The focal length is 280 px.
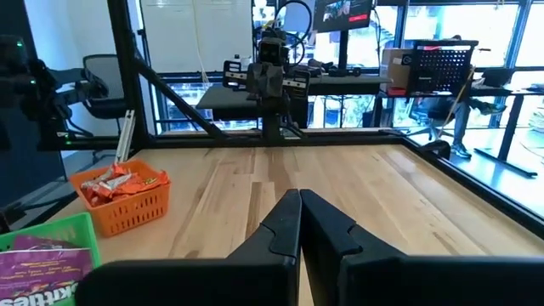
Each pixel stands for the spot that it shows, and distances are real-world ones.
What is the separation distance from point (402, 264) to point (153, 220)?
1.482 ft

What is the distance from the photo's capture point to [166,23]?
3.031 metres

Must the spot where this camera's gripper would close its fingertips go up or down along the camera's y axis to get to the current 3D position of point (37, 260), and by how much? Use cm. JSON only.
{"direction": "down", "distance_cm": 8.0}

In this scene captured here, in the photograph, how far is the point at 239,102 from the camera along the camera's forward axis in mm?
1061

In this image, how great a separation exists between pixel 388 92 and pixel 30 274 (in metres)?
2.020

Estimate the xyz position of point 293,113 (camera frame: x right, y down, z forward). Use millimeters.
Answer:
(64, -163, 1104)

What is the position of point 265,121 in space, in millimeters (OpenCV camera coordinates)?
(-32, -90, 744)

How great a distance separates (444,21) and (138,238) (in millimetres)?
3452

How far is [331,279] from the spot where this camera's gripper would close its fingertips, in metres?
0.045

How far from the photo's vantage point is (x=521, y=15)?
8.929ft

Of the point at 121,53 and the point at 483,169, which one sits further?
the point at 483,169

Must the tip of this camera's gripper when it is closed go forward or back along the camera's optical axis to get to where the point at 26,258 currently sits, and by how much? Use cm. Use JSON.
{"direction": "forward", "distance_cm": 14.2}

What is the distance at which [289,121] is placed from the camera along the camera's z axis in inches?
32.58

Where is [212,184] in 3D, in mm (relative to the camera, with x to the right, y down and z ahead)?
(-130, 60, 548)

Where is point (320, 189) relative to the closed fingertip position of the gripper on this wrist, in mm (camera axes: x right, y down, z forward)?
(70, 47, 415)

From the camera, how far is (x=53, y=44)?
2.494 meters

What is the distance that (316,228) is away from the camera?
7.7cm

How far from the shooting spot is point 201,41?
10.167 feet

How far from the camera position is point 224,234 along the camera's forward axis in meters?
0.395

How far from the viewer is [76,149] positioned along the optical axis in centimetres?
76.1

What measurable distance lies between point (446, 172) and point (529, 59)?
3251mm

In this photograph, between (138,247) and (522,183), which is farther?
(522,183)

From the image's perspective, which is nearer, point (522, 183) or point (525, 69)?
point (522, 183)

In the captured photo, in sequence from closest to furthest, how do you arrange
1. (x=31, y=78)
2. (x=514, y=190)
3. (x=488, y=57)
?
1. (x=31, y=78)
2. (x=514, y=190)
3. (x=488, y=57)

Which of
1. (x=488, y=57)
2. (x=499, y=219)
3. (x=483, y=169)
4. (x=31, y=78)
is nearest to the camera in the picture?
(x=499, y=219)

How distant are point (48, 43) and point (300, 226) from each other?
3.261 meters

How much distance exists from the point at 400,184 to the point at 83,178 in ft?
1.872
